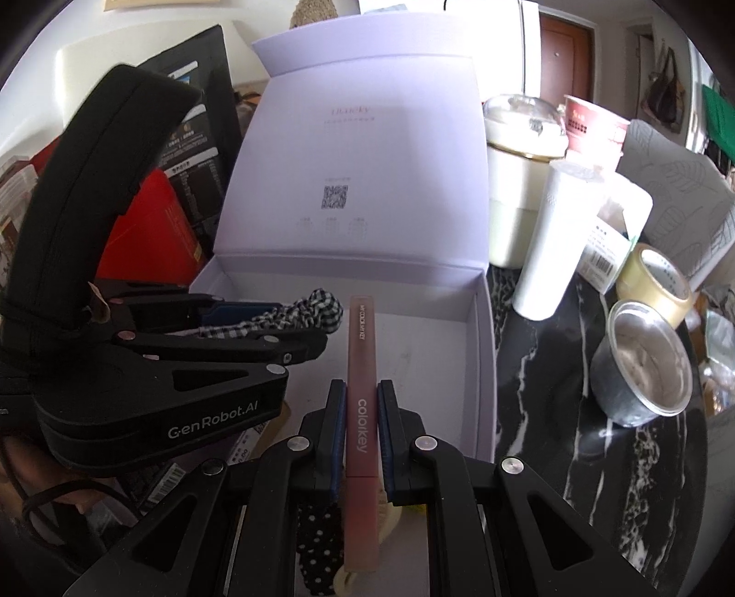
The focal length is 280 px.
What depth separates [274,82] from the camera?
0.739 feet

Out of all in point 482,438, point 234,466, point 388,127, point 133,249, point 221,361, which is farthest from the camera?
point 388,127

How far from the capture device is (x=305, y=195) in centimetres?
20.2

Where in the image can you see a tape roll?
[657, 280]

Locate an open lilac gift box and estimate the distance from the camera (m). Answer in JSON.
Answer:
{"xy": [483, 349], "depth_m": 0.152}

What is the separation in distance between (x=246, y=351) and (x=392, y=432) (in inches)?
2.37

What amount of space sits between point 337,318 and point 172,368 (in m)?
0.120

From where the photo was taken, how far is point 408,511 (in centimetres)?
13.1

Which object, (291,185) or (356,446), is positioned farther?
(291,185)

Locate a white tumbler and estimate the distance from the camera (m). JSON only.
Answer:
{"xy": [556, 239], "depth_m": 0.158}

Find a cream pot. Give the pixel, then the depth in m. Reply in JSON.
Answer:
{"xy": [519, 175], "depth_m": 0.173}

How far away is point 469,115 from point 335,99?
0.120 meters

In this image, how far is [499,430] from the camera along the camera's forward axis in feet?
0.520

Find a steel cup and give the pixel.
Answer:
[643, 368]

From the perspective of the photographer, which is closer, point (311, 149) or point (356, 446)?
point (356, 446)

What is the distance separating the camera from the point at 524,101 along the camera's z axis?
0.513ft

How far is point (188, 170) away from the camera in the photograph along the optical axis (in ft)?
0.703

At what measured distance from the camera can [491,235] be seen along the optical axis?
22.6 centimetres

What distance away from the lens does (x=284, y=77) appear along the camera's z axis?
22.2cm

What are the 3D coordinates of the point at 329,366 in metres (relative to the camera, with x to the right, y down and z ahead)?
(-0.023, 0.039, 0.203)

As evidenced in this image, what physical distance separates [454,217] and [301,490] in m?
0.177

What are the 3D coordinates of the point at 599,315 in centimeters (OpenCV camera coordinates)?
(23.1, 0.2, 20.3)
